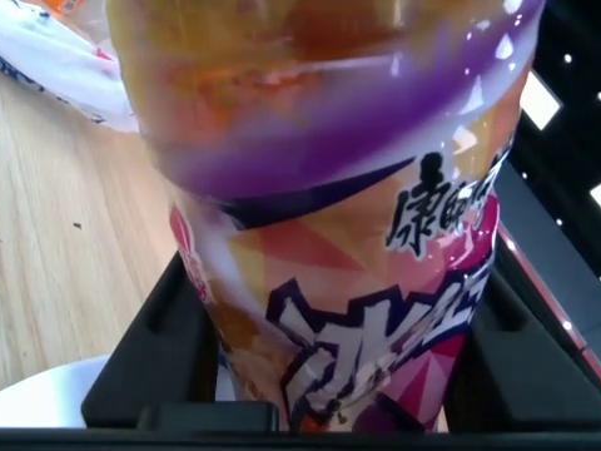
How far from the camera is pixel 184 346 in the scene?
0.241ft

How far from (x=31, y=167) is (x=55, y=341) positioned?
11.3 cm

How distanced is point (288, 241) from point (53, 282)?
0.632ft

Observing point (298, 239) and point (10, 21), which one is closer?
point (298, 239)

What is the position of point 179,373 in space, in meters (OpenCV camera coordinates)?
(-0.021, 0.025, 0.068)

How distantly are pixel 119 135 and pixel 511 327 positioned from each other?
38.1 centimetres

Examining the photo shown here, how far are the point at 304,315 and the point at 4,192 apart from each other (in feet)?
0.690

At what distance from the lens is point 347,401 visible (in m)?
0.078

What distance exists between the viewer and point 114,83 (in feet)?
0.923

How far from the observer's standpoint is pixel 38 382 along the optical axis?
0.355 feet

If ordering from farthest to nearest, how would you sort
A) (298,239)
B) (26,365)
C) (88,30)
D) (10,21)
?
(88,30) > (10,21) > (26,365) > (298,239)

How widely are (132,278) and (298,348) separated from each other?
9.17 inches

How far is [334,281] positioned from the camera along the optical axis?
0.211ft

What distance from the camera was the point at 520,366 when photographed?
2.81 inches

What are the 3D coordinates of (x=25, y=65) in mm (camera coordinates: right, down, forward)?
(-167, -97, 240)

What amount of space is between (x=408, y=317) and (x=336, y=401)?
2.3 centimetres

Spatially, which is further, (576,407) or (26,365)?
(26,365)

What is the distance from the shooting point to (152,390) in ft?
0.214

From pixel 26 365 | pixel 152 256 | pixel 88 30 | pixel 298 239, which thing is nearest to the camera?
pixel 298 239

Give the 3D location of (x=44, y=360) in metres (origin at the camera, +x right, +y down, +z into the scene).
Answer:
(-0.113, 0.060, 0.175)

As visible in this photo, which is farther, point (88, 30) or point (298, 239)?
point (88, 30)

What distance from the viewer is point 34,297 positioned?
0.621 ft

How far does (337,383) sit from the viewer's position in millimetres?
75
